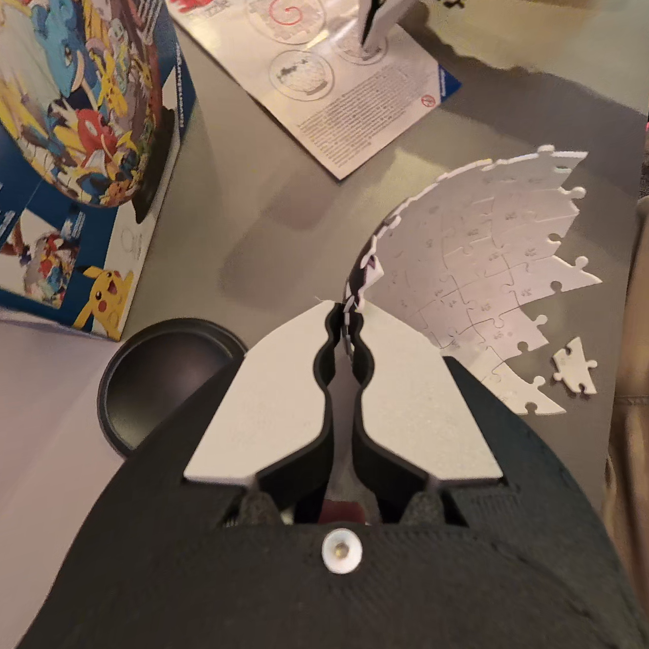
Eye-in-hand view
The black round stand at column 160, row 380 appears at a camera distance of 19.0 cm.
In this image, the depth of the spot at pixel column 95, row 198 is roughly 16.5 cm.
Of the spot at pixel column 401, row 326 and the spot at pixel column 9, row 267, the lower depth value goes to the spot at pixel column 401, row 326.
